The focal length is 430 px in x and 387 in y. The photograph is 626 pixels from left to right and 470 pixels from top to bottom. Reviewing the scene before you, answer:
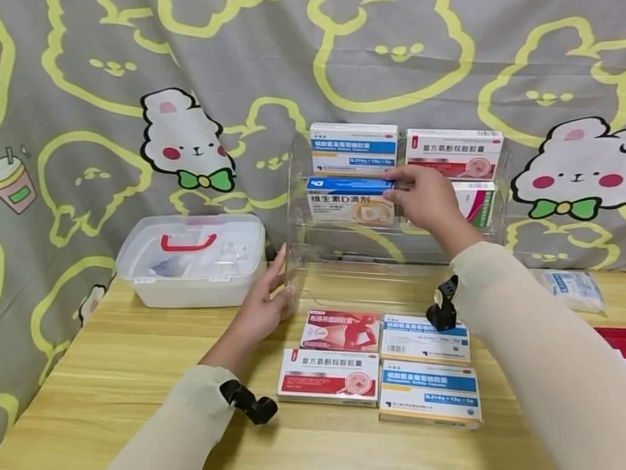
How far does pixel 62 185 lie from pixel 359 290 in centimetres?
48.1

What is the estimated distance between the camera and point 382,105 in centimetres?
59.0

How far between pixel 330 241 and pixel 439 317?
0.38m

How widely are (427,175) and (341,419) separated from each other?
1.175 ft

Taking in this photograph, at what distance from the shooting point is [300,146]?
0.66 meters

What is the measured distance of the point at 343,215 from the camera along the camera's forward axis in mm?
638

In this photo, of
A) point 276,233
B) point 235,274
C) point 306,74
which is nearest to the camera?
point 306,74

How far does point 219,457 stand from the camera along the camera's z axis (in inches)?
21.00

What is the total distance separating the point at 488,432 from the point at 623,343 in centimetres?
24.4

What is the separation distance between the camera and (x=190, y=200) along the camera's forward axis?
0.77 meters

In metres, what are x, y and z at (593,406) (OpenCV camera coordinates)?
(0.180, 0.123, 0.263)

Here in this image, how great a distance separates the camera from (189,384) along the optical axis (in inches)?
19.25

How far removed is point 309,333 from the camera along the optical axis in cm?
64.2

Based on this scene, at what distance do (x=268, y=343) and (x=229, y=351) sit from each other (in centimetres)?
12.4

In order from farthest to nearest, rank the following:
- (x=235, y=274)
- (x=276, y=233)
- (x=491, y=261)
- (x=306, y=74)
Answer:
(x=276, y=233)
(x=235, y=274)
(x=306, y=74)
(x=491, y=261)

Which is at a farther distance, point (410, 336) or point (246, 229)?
point (246, 229)

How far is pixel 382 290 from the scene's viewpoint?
28.03 inches

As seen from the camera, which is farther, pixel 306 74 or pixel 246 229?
pixel 246 229

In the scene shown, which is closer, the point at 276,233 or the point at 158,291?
the point at 158,291

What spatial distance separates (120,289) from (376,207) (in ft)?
1.54

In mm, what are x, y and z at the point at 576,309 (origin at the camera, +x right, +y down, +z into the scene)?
(400, 125, 622)

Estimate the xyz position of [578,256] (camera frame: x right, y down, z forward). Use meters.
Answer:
(0.441, 0.039, 0.681)

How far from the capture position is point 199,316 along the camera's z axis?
712mm
